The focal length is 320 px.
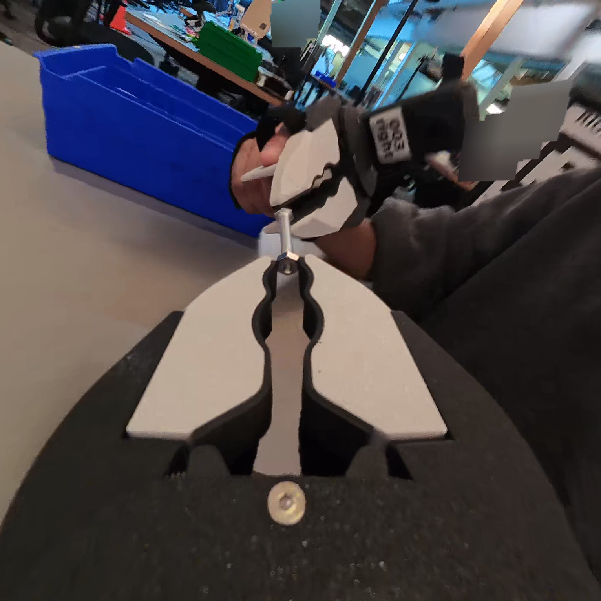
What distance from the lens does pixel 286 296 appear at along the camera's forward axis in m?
0.39

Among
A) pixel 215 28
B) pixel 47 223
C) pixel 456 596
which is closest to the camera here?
pixel 456 596

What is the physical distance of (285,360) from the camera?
1.026 feet

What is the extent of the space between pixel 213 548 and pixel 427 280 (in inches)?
18.67

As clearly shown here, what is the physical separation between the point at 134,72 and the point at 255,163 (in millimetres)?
374

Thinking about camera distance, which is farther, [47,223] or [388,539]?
[47,223]

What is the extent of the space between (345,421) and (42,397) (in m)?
0.21

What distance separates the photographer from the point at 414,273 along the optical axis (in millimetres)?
472

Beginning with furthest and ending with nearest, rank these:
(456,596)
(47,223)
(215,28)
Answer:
(215,28) > (47,223) > (456,596)

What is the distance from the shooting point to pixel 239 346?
0.08 meters

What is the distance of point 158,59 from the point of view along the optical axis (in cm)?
348.6

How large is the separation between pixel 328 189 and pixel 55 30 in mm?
2228

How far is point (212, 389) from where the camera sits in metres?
0.07

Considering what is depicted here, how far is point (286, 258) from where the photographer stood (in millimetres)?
135

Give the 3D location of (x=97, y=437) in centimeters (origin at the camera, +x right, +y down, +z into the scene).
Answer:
(-4.0, 2.7, 6.2)

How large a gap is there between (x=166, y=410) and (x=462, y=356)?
16.85 inches

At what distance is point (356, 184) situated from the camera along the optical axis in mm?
243

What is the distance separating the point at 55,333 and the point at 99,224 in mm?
143

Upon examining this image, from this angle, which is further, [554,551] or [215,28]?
[215,28]

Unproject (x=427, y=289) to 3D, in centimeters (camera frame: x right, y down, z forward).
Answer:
(18.9, -1.9, 47.8)

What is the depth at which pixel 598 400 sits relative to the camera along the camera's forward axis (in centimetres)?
29.9

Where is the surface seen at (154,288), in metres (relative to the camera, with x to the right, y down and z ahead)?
(-0.137, -0.012, 0.293)
